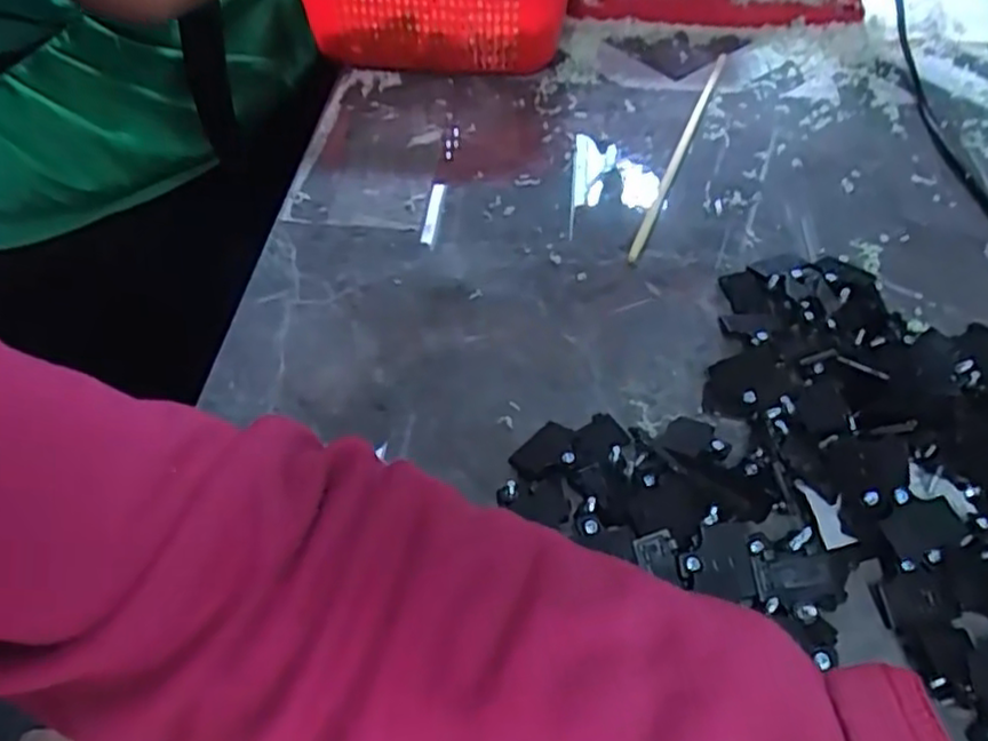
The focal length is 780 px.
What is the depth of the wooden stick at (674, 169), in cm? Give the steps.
Opposite edges: (726, 54), (630, 264)
Real size ≈ 12.3 cm
Size in the image = √((726 - 630)² + (264 - 54)²) = 231 px
Depth = focal length · real size / size in the image = 780 · 12.3 / 231 = 41.5 cm
